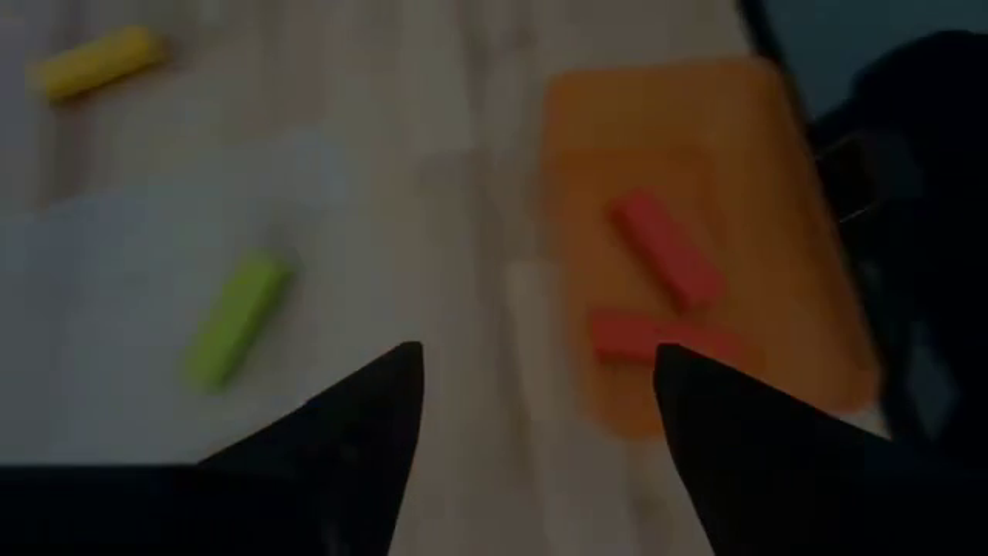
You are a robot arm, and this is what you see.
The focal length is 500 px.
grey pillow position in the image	Grey pillow not visible
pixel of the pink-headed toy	Pink-headed toy not found
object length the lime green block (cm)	7.8
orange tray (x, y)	(726, 186)
